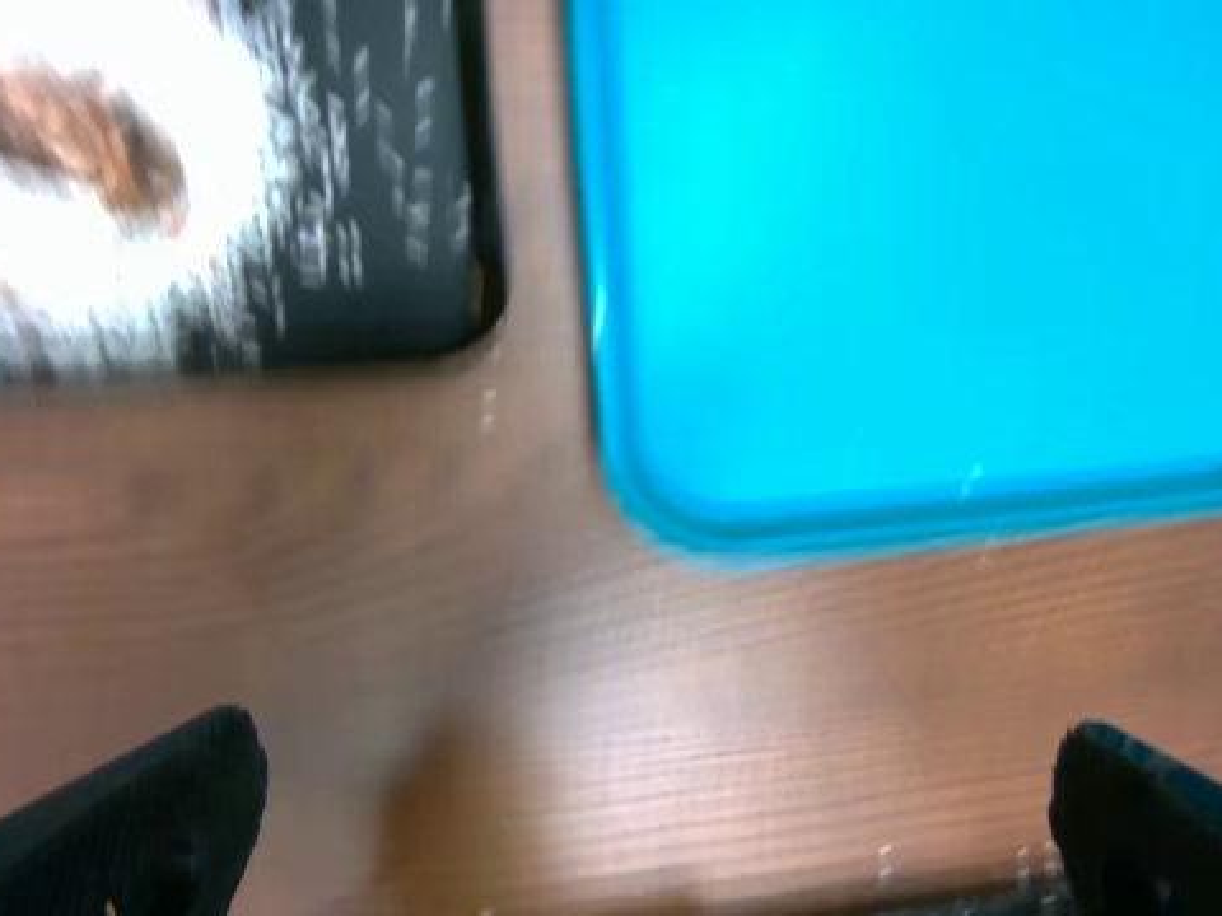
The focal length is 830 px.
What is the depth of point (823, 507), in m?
0.318
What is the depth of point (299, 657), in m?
0.296
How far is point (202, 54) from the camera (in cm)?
24.9
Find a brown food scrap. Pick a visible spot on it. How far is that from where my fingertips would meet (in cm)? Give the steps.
Where the fingertips would meet: at (653, 752), depth ≈ 9.5 cm
Brown food scrap: at (62, 128), depth ≈ 24.5 cm
Ahead = object depth − fingertip depth = 24.5 − 9.5 = 15.0 cm
Right of the fingertips ≈ -17.9 cm
Down from the fingertips ≈ -13.3 cm
Straight-line distance = √(ahead² + right² + down²) = √(15.0² + (-17.9)² + (-13.3)²) = 26.9 cm
